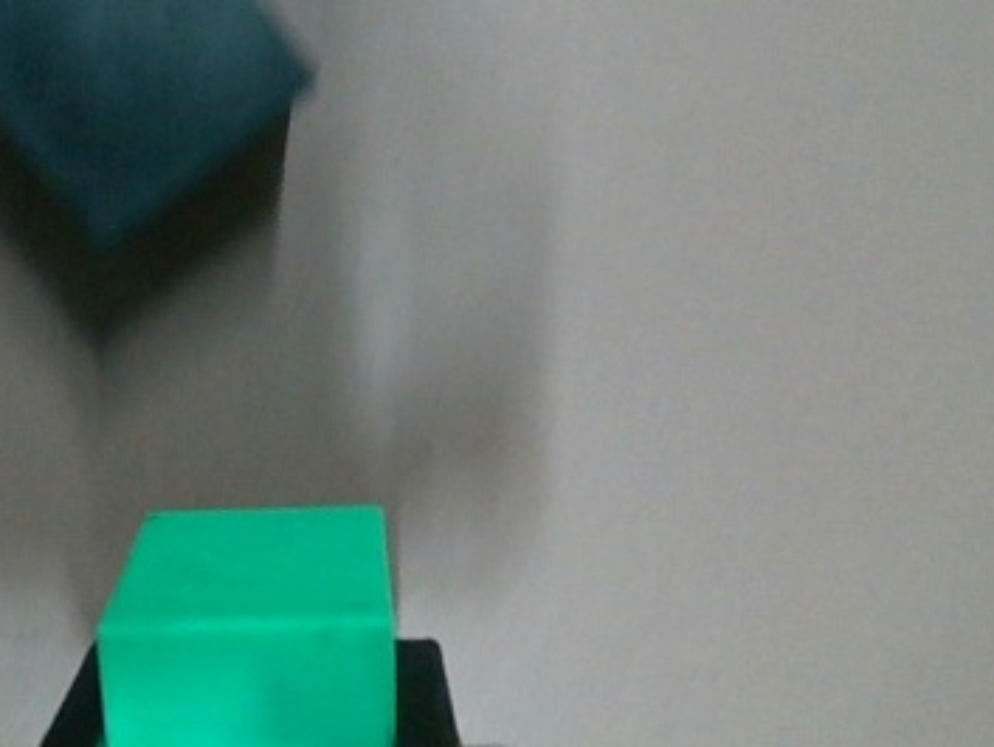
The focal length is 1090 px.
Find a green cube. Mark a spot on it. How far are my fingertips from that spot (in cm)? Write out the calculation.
Where the fingertips would meet: at (264, 697), depth ~ 16.4 cm
Green cube: at (252, 694), depth ~ 12.5 cm
Forward = object depth - fingertip depth = 12.5 - 16.4 = -3.9 cm
Right of the fingertips ~ 0.1 cm
Down from the fingertips ~ -1.4 cm
Total distance = sqrt(forward**2 + right**2 + down**2) = sqrt((-3.9)**2 + 0.1**2 + (-1.4)**2) = 4.1 cm
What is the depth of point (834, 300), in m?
0.181
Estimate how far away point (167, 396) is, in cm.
16.7
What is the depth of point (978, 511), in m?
0.188
